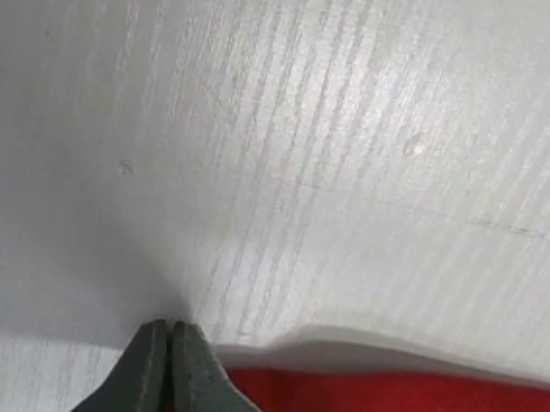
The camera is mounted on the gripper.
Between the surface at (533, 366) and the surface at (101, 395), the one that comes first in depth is the surface at (101, 395).
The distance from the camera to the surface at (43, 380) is 0.15 meters.
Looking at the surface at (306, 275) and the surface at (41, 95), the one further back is the surface at (306, 275).
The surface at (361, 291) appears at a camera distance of 0.15 meters.
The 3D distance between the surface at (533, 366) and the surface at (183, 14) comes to 0.11 meters.
